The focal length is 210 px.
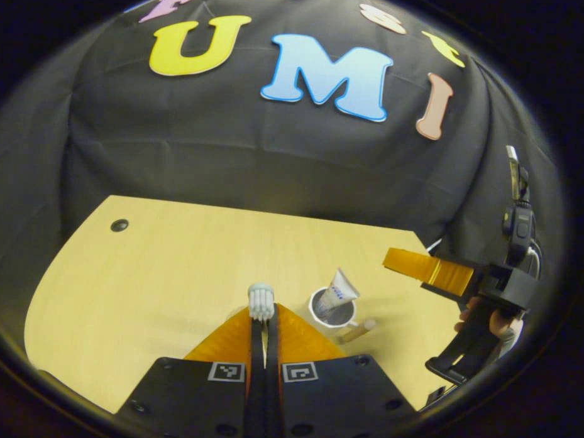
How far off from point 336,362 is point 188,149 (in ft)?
2.331

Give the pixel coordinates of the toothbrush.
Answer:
(261, 301)

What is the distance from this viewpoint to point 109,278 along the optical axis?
28.5 cm

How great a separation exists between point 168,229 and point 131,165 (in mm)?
393

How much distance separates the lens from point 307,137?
59.9cm

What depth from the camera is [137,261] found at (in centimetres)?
35.2

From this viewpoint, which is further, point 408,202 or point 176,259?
point 408,202

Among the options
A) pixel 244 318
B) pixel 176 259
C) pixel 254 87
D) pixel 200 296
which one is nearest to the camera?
pixel 244 318

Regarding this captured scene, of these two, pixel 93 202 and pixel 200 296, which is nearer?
pixel 200 296

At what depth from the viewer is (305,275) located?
459 mm

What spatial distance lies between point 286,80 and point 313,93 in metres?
0.101

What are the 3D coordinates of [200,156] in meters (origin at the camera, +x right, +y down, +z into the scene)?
(-0.297, -0.240, 0.591)

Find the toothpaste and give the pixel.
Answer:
(335, 291)

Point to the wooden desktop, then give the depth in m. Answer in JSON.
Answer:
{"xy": [164, 269], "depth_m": 0.363}

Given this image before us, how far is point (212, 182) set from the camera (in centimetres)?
63.7

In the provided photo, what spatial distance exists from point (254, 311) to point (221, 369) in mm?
59

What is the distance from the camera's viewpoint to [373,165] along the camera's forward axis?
0.658 m

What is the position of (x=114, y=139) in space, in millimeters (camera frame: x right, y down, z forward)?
(-672, -368, 490)

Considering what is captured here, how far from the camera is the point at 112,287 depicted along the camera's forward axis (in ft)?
0.892

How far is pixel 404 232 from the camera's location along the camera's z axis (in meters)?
0.752
